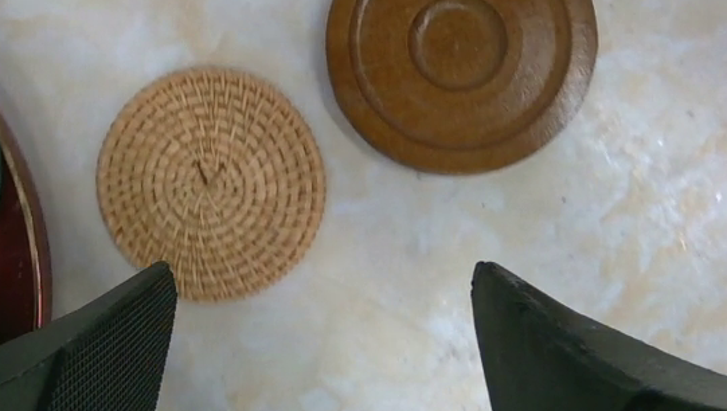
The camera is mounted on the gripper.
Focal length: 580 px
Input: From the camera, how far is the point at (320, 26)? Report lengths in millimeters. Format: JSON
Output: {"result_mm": 248}
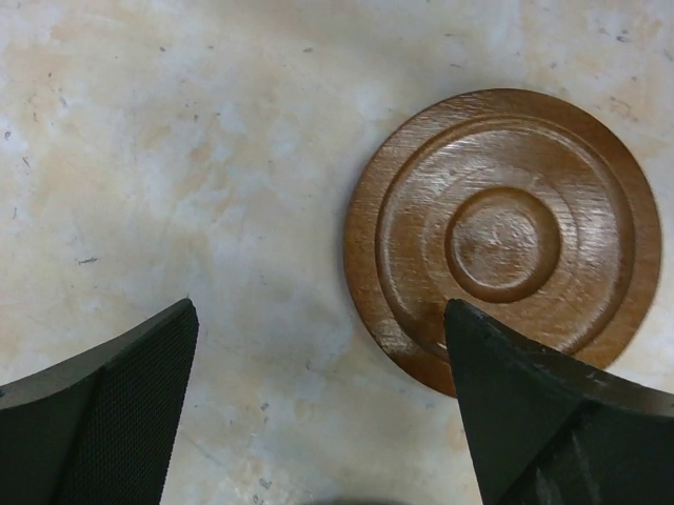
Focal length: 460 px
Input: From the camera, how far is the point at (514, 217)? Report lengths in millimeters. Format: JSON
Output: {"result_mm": 164}
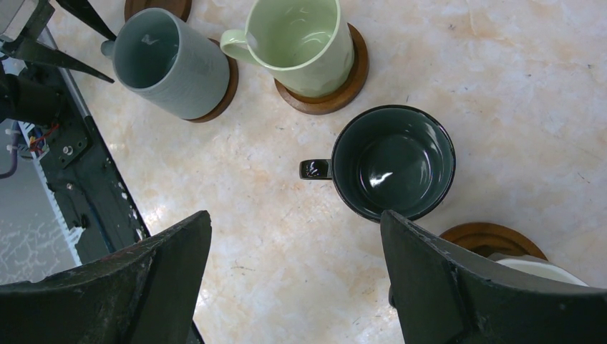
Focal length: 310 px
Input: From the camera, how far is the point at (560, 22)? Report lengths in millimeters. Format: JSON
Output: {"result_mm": 286}
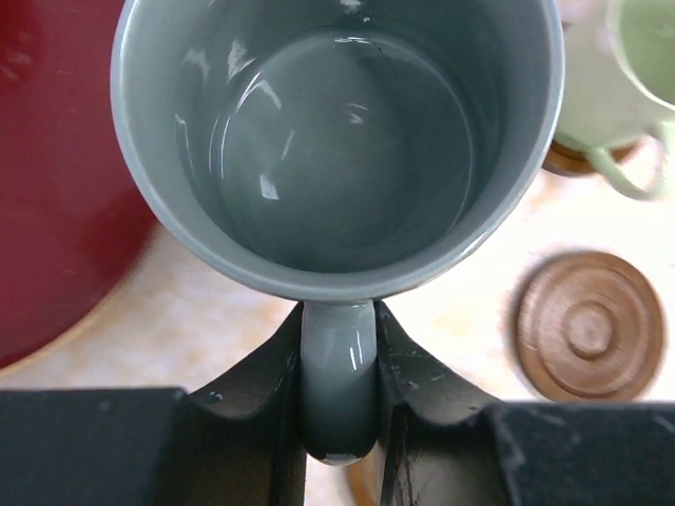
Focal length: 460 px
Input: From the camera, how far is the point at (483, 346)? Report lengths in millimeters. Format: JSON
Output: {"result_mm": 306}
